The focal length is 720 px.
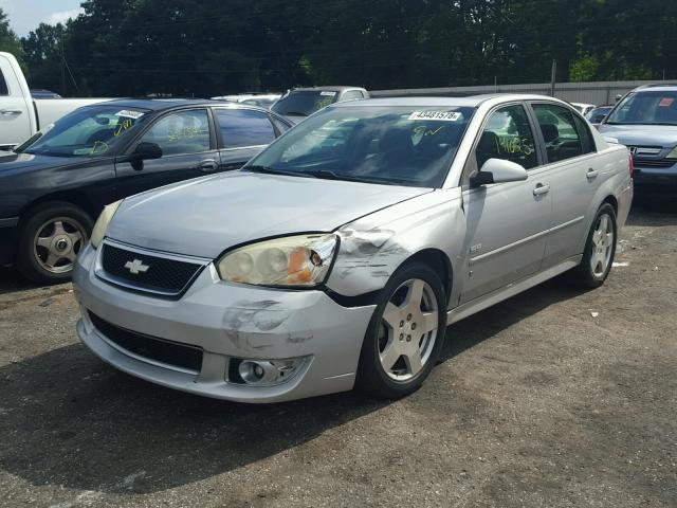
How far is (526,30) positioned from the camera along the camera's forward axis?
191 ft

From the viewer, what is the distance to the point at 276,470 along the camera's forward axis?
3.12 meters

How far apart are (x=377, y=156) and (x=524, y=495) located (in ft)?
7.35

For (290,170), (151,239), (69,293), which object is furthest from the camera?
(69,293)

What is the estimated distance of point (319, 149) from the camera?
188 inches

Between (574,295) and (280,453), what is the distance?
3.43 m

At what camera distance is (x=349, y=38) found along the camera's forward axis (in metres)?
67.0

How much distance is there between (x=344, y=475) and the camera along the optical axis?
3080 millimetres

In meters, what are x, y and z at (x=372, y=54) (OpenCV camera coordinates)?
(3.15, -18.25, 66.19)

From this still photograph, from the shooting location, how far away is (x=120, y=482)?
3.00 metres

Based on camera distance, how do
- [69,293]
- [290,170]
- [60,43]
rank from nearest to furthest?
[290,170] < [69,293] < [60,43]

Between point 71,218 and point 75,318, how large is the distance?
1.27 meters

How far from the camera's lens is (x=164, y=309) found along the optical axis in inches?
129

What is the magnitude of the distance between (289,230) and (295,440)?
987mm

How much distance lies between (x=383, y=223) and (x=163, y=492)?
1.60 meters

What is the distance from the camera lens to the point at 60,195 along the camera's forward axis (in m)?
6.07

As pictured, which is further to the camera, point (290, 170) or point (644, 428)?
point (290, 170)

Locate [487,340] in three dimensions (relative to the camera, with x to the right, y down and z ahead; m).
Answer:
(0.99, 0.57, 4.80)

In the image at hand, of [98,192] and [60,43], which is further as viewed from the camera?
[60,43]

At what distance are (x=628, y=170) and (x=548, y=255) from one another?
1.72 meters

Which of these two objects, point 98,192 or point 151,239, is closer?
point 151,239

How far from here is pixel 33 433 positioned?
3.43m

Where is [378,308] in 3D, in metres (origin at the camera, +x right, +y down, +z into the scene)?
(0.19, 0.26, 3.48)
